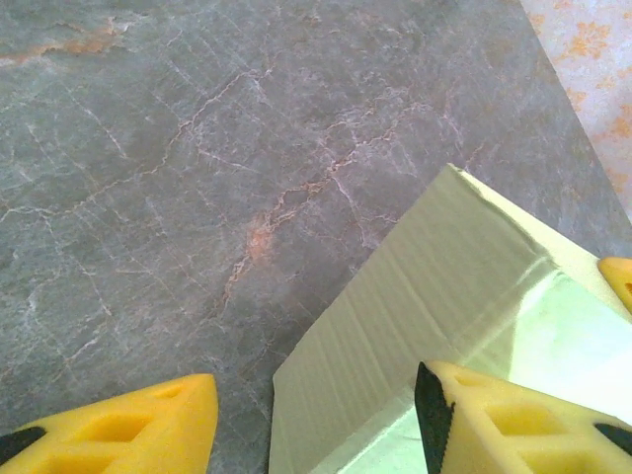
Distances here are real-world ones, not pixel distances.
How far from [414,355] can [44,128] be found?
0.14 metres

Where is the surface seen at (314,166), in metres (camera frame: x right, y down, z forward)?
(0.002, -0.036, 0.198)

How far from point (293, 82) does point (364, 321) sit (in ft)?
0.47

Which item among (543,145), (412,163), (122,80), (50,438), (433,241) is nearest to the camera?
(50,438)

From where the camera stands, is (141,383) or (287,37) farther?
(287,37)

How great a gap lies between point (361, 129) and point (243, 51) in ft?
0.26

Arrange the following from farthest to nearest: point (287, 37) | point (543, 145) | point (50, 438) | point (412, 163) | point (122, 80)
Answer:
1. point (543, 145)
2. point (412, 163)
3. point (287, 37)
4. point (122, 80)
5. point (50, 438)

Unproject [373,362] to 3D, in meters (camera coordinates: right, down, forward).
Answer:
(0.017, 0.035, 0.108)

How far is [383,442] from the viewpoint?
10.3 cm

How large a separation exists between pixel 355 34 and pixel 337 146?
101 millimetres

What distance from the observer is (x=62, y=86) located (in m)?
0.14

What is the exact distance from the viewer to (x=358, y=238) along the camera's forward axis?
0.20 meters

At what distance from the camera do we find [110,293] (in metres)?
0.12

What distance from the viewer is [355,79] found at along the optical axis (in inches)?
9.61

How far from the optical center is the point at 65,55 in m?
0.14

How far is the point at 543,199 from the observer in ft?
1.19

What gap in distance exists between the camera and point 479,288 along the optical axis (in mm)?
88

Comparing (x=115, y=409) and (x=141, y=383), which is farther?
(x=141, y=383)

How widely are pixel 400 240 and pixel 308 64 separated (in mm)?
148

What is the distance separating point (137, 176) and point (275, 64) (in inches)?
4.06

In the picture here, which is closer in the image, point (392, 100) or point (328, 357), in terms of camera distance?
point (328, 357)

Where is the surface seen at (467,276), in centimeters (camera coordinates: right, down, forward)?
(3.7, 0.9, 9.2)

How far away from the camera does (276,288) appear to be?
162mm
